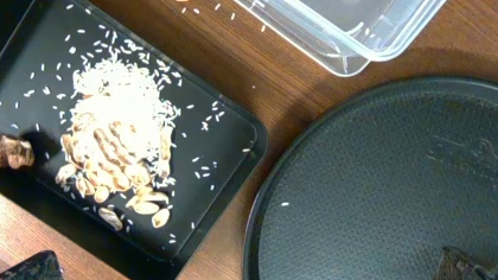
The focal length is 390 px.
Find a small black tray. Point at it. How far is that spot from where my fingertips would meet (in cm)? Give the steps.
Where the fingertips would meet: at (249, 270), depth ~ 9.5 cm
Small black tray: at (33, 12), depth ~ 36.4 cm
Forward = object depth - fingertip depth = 36.4 - 9.5 = 26.9 cm
Right of the fingertips ~ -20.8 cm
Down from the fingertips ~ -15.0 cm
Distance = sqrt(forward**2 + right**2 + down**2) = sqrt(26.9**2 + (-20.8)**2 + (-15.0)**2) = 37.2 cm
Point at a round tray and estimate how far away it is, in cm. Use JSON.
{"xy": [442, 163], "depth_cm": 37.6}
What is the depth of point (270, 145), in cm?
37.7
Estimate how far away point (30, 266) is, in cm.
8.2
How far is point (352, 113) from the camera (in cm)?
36.9
